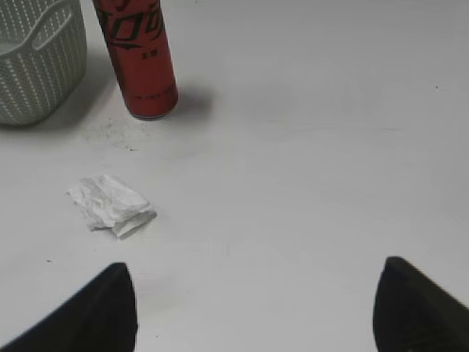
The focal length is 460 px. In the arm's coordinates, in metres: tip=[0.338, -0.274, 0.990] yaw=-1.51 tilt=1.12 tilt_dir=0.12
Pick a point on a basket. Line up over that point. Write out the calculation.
Basket: pixel (15, 58)
Going straight down, the gripper lands: below the image
Error right in the image ≈ -0.206 m
Error up in the image ≈ 0.282 m
Image right, in the arm's axes = (cos(yaw), sin(yaw)) = (cos(-1.51), sin(-1.51)) = (0.061, -0.998)
Image up, in the arm's axes = (-sin(yaw), cos(yaw)) = (0.998, 0.061)
Move = error right × image right + error up × image up = -0.206 × (0.061, -0.998) + 0.282 × (0.998, 0.061) = (0.269, 0.223) m
Goal = tip + move = (0.338, -0.274) + (0.269, 0.223) = (0.607, -0.051) m
Length of the move = √(0.269² + 0.223²) = 0.349 m
Lined up to begin with (within 0.02 m)? 0.349 ≥ 0.02, so no
